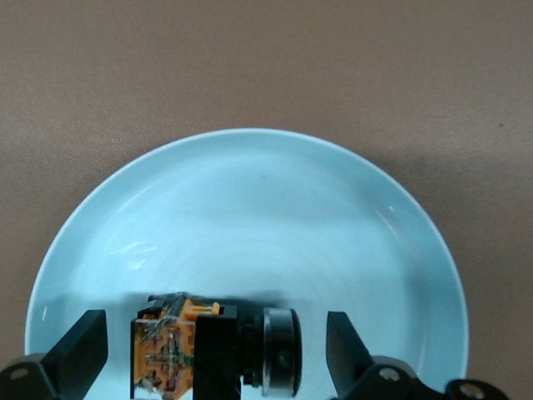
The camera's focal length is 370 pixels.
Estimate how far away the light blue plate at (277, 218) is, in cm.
15.3
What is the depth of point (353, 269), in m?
0.168
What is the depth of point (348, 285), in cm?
16.9
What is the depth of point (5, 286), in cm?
17.0
